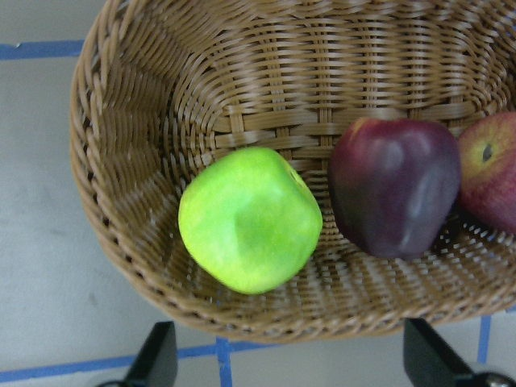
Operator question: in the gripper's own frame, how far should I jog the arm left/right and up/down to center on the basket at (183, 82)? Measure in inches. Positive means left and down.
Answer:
[2.5, -4.9]
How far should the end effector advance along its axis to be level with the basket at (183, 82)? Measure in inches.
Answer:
3.9
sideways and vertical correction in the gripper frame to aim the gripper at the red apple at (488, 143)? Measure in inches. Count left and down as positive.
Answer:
[-5.3, -3.3]
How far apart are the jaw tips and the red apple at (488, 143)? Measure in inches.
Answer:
7.1
